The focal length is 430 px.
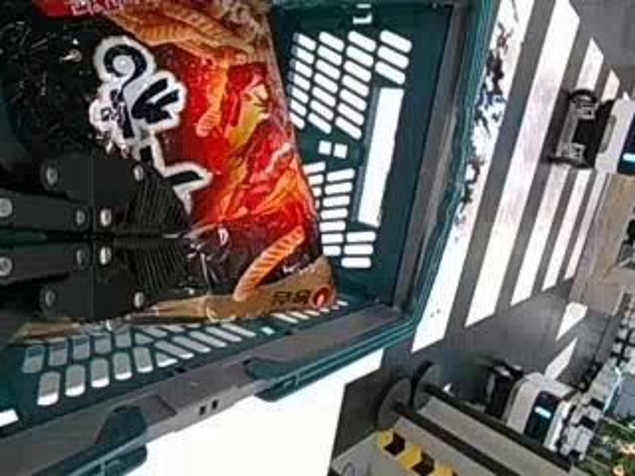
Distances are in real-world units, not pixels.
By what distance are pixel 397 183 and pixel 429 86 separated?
6.2 cm

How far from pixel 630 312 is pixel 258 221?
10.425 meters

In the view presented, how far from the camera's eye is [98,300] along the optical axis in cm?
16.7

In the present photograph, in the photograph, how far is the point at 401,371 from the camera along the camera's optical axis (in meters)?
2.560

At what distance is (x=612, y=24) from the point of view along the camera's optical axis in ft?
12.104

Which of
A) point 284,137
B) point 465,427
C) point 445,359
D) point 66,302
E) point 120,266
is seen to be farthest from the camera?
point 445,359

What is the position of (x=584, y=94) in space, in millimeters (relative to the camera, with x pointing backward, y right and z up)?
(-3350, 2124, 1146)

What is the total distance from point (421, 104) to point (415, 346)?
8.249 feet

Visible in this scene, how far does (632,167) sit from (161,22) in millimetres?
3758

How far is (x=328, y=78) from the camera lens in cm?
30.8

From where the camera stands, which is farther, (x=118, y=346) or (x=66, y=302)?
(x=118, y=346)

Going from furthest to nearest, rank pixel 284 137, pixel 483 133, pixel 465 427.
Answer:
pixel 465 427
pixel 483 133
pixel 284 137

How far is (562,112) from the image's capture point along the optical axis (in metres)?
3.355

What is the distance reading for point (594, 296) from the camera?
666.5 centimetres

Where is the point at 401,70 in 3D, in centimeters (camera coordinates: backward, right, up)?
(-27.0, 5.3, 10.6)

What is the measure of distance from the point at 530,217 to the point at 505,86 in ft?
4.908

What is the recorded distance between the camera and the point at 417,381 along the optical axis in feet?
8.850

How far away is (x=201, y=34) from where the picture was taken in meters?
0.238

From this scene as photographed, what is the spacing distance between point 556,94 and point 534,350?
3437 mm

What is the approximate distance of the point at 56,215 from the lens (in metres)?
0.143

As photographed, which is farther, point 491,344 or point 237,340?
point 491,344

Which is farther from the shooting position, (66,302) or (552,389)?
(552,389)

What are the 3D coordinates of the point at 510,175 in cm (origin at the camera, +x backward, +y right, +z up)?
(-292.1, 133.0, 43.0)
